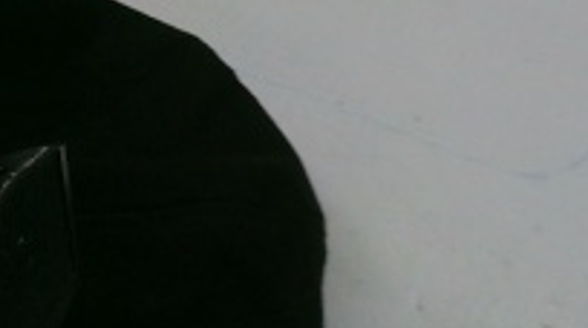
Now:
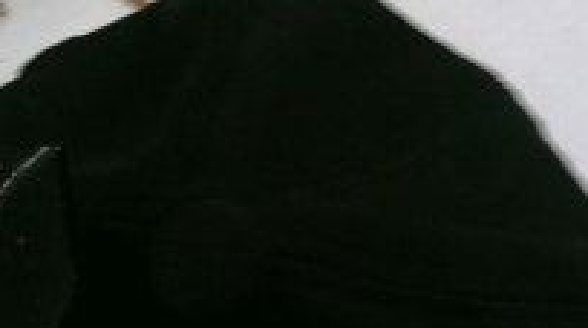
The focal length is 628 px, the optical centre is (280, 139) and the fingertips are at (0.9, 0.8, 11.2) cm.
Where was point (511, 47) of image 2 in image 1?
[275, 17]
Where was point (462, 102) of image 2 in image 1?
[161, 62]
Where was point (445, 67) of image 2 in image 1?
[145, 35]
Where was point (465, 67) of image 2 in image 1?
[166, 32]
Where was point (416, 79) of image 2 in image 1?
[114, 53]
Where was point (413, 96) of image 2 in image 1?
[110, 68]
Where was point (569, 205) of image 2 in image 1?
[252, 132]
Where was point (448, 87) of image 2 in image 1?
[146, 52]
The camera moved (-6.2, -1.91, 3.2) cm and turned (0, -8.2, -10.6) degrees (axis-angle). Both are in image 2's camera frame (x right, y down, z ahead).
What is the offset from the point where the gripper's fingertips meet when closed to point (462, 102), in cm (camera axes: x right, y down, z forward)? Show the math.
Same point in image 1: (161, 62)
Lens distortion: small
Corrected for the turn = (161, 62) rotated by (0, 8.2, 10.6) degrees = (268, 51)
Disparity in x = 268 - 462 = -194 px
Pixels from centre = 268 - 280 = -12 px
Depth = (focal length · move right - pixels from centre · move ahead) / disparity = (628 · (-6.2) - (-12) · 3.2) / (-194) = (-3893.6 - (-38.4)) / (-194) = -3855.2 / (-194) = 19.9 cm
Right of the camera = (x - centre x) · depth / focal length = (462 - 280) · 19.9 / 628 = 5.8 cm
Down from the camera = (y - centre y) · depth / focal length = (102 - 139) · 19.9 / 628 = -1.2 cm
From the fingertips = (right, down, depth) - fingertips = (5.8, -1.2, 19.9) - (0.9, 0.8, 11.2) = (4.9, -2.0, 8.7) cm
Between the fingers? no
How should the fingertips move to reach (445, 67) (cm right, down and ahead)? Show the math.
Same point in image 1: (145, 35)
Lens distortion: small
Corrected for the turn = (145, 35) rotated by (0, 8.2, 10.6) degrees = (257, 22)
Disparity in x = 257 - 445 = -188 px
Pixels from centre = 257 - 280 = -23 px
Depth = (focal length · move right - pixels from centre · move ahead) / disparity = (628 · (-6.2) - (-23) · 3.2) / (-188) = (-3893.6 - (-73.6)) / (-188) = -3820 / (-188) = 20.3 cm
Right of the camera = (x - centre x) · depth / focal length = (445 - 280) · 20.3 / 628 = 5.3 cm
Down from the camera = (y - centre y) · depth / focal length = (67 - 139) · 20.3 / 628 = -2.3 cm
From the fingertips = (right, down, depth) - fingertips = (5.3, -2.3, 20.3) - (0.9, 0.8, 11.2) = (4.4, -3.1, 9.1) cm
Between the fingers? no
